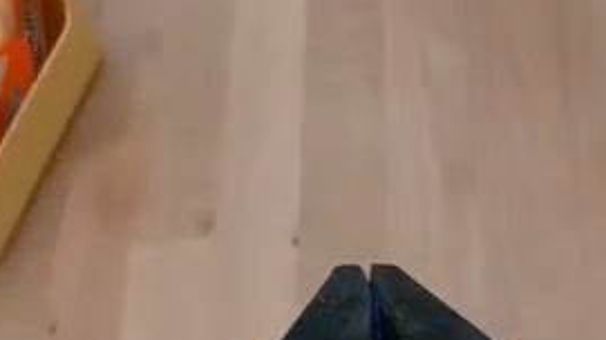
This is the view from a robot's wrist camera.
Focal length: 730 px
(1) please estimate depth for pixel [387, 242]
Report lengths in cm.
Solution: 36.1
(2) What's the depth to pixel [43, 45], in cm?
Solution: 43.0
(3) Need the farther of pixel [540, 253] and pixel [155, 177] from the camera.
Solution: pixel [155, 177]
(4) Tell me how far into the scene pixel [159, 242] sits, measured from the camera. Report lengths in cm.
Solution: 39.2
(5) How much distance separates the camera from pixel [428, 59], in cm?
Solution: 40.7
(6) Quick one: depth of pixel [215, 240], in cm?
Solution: 38.5
